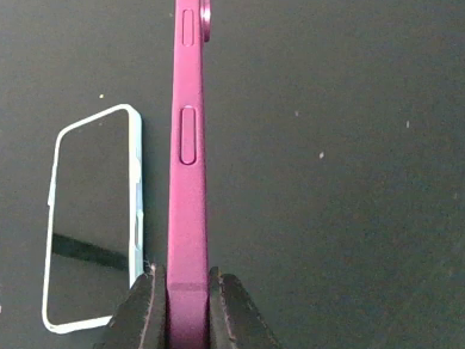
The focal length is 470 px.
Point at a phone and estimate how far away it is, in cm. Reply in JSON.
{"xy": [94, 237], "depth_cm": 31.0}
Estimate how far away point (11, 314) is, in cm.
33.5
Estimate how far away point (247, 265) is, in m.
0.26
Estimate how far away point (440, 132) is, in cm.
22.9
